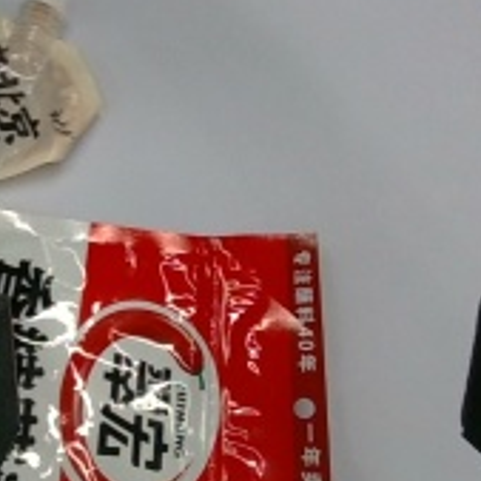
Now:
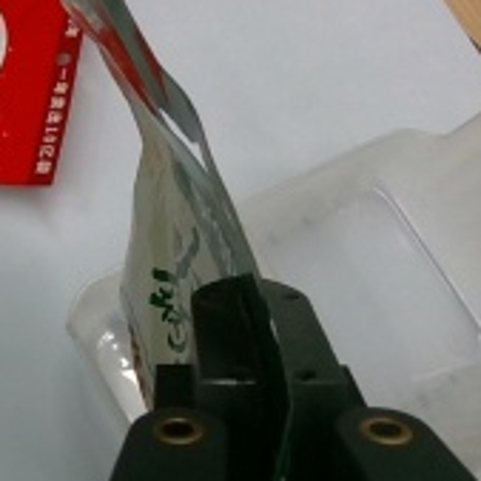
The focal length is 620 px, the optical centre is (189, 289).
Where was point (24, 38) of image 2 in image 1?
[241, 374]
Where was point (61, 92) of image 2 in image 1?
[313, 463]
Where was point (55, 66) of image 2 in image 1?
[296, 420]
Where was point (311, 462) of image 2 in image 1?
on the gripper
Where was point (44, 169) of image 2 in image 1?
out of view
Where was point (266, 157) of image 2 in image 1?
out of view
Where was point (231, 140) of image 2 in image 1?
out of view
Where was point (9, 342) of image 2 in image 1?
out of view
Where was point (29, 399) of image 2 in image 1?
out of view
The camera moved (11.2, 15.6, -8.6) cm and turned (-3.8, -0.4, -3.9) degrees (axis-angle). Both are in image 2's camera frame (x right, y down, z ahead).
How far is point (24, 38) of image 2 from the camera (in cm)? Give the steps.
In image 1: (241, 374)
Lens distortion: small
Corrected for the turn = (241, 374) rotated by (3.8, 0.4, 3.9) degrees = (241, 336)
Shift in y = 336 − 38 = 298 px
Pixels from centre = 336 − 289 = 47 px
Depth = (focal length × move down − pixels from centre × move ahead) / shift = (620 × 15.6 − 47 × (-8.6)) / 298 = (9672 − (-404.2)) / 298 = 10076.2 / 298 = 33.8 cm
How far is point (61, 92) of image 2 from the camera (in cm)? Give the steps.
In image 1: (313, 463)
Lens distortion: small
Corrected for the turn = (313, 463) rotated by (3.8, 0.4, 3.9) degrees = (305, 428)
Shift in y = 428 − 92 = 336 px
Pixels from centre = 428 − 289 = 139 px
Depth = (focal length × move down − pixels from centre × move ahead) / shift = (620 × 15.6 − 139 × (-8.6)) / 336 = (9672 − (-1195.4)) / 336 = 10867.4 / 336 = 32.3 cm
